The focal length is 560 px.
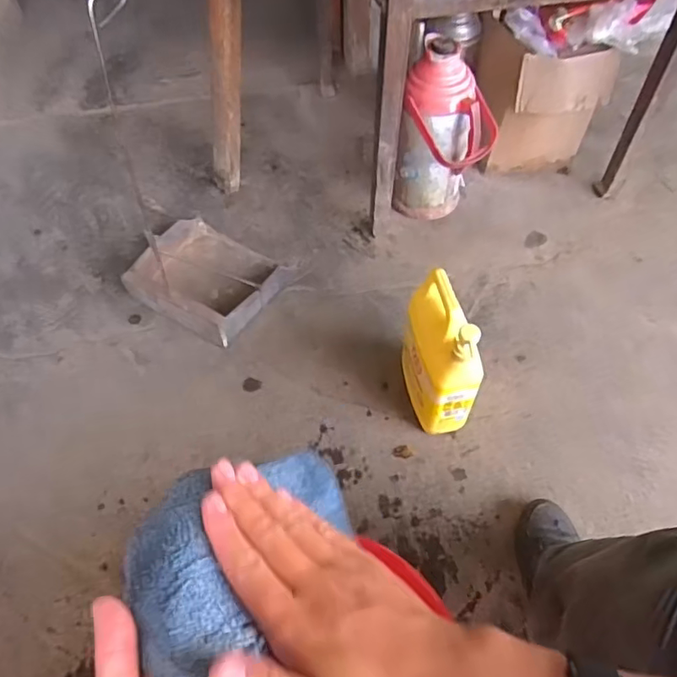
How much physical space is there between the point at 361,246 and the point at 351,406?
39.2cm

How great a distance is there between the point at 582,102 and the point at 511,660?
1130 millimetres

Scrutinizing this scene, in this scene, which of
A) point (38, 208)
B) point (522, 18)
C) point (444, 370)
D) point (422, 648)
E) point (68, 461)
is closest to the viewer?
point (422, 648)

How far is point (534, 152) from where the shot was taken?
1283 mm

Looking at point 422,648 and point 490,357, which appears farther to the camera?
point 490,357

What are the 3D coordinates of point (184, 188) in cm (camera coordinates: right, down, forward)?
(-37.0, -35.9, 134.7)

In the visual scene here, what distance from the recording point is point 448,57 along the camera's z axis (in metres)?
1.02

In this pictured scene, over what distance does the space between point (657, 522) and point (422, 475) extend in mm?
370

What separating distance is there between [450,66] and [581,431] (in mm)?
693

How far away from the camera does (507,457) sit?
95.9 centimetres

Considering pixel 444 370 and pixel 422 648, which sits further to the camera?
pixel 444 370

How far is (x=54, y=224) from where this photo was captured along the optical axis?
1294mm

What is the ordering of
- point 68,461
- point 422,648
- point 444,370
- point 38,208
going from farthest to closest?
1. point 38,208
2. point 68,461
3. point 444,370
4. point 422,648

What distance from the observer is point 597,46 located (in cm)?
106.6

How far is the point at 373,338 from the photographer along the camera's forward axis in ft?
3.55

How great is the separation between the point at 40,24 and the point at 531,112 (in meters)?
1.51

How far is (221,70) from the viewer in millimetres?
1137

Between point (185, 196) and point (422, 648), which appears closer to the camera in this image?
point (422, 648)

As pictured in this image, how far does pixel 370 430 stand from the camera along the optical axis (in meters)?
0.99

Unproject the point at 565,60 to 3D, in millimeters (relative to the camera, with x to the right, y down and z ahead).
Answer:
(444, -542, 1095)

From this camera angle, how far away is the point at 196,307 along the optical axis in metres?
1.07

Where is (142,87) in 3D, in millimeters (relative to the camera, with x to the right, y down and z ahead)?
(-550, -704, 1575)

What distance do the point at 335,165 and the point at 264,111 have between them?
0.28 meters
